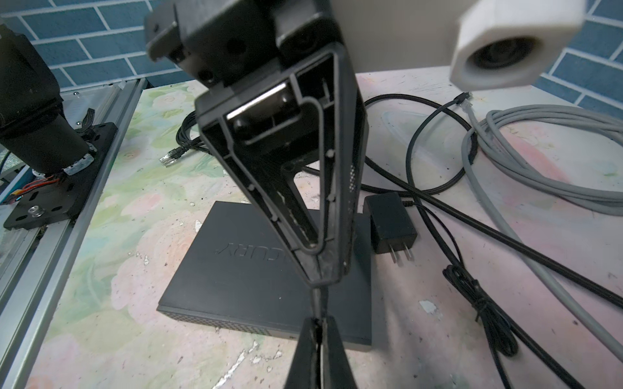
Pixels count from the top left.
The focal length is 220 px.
<question>how far past the spot at (392, 298) is the spot at (74, 22), depth-wise
(Unit: centimetres) Use a full sentence.</question>
<answer>From the camera, the spot at (74, 22) is more distant than the spot at (392, 298) by 23.8 cm.</answer>
<question>Can you tell if the spot at (157, 113) is more than 60 cm away from the camera? (Y/N)</question>
<answer>N</answer>
<question>How much distance separates the camera from the spot at (418, 286) in centimetres? Use a full sentence.</question>
<answer>In camera coordinates, the spot at (418, 286) has a depth of 18.8 cm.</answer>
<question>am i right that the spot at (266, 95) is further from camera than the spot at (495, 237)
(Y/N)</question>
<answer>N</answer>
